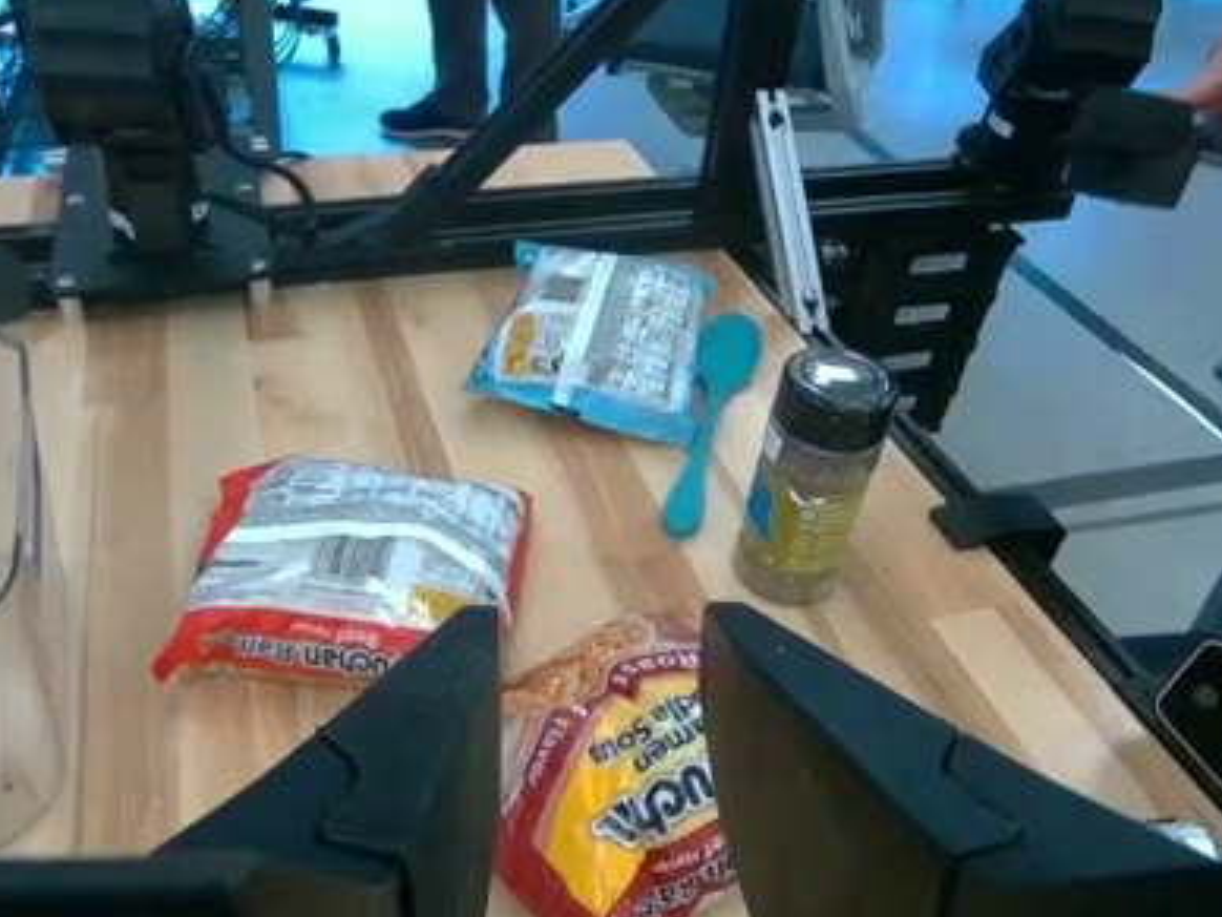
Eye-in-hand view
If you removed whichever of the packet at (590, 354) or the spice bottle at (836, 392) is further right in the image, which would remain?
the packet
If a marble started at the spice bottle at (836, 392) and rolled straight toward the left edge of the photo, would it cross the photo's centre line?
yes
